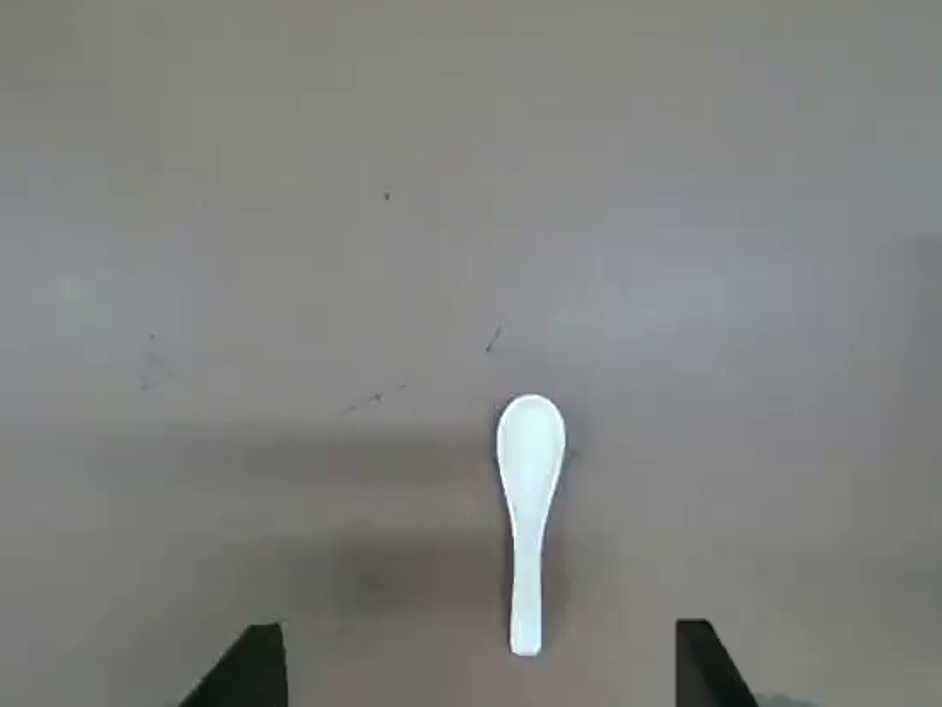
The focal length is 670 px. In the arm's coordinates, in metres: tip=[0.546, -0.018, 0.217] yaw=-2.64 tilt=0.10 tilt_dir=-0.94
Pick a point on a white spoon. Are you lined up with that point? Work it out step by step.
White spoon: pixel (530, 427)
Spot straight below the gripper: (512, 494)
Offset right in the image ≈ 0.010 m
Offset up in the image ≈ 0.035 m
Image right, in the arm's axes = (cos(yaw), sin(yaw)) = (cos(-2.64), sin(-2.64)) = (-0.877, -0.481)
Image up, in the arm's axes = (-sin(yaw), cos(yaw)) = (0.481, -0.877)
Move = offset right * image right + offset up * image up = 0.010 * (-0.877, -0.481) + 0.035 * (0.481, -0.877) = (0.008, -0.036) m
Goal = tip + move = (0.546, -0.018) + (0.008, -0.036) = (0.554, -0.054) m
Distance to move = sqrt(0.008^2 + (-0.036)^2) = 0.037 m
Lined up (within 0.02 m)? 0.037 >= 0.02, so no
